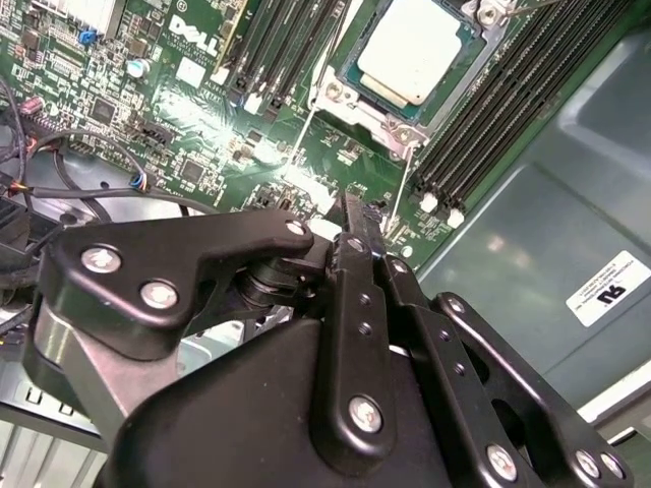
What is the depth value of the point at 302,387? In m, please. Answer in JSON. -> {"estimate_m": 0.07}
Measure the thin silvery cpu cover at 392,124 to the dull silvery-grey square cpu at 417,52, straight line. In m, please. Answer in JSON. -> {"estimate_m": 0.04}
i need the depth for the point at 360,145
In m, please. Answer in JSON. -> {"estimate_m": 0.24}
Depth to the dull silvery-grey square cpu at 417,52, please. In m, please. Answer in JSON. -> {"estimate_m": 0.20}
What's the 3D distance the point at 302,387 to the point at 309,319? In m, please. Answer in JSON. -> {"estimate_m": 0.02}
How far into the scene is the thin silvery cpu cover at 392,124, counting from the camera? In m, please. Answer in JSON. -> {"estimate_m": 0.23}
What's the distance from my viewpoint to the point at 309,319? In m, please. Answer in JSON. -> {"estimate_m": 0.09}
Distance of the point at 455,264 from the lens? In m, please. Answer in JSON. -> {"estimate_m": 0.25}
